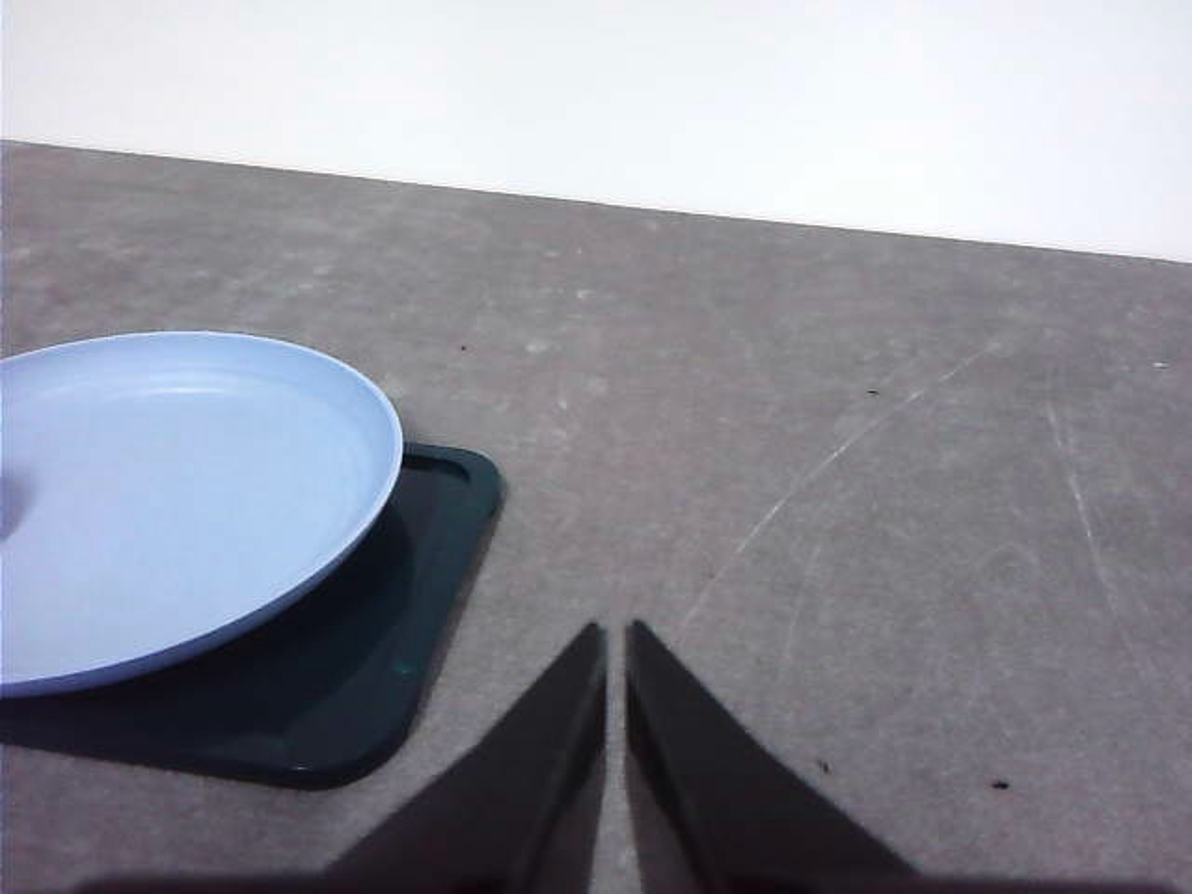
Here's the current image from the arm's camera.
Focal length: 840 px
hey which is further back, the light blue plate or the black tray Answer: light blue plate
